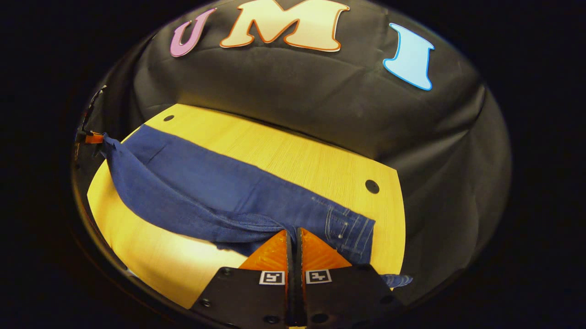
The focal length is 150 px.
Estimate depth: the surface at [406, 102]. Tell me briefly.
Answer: In camera coordinates, the surface at [406, 102] has a depth of 0.294 m.
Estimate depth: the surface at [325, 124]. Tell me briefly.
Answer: In camera coordinates, the surface at [325, 124] has a depth of 0.443 m.
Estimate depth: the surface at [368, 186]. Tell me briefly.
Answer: In camera coordinates, the surface at [368, 186] has a depth of 0.389 m.
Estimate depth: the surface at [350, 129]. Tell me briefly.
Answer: In camera coordinates, the surface at [350, 129] has a depth of 0.430 m.
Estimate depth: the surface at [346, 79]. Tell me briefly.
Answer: In camera coordinates, the surface at [346, 79] has a depth of 0.317 m.
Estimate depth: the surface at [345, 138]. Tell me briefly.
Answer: In camera coordinates, the surface at [345, 138] has a depth of 0.463 m.
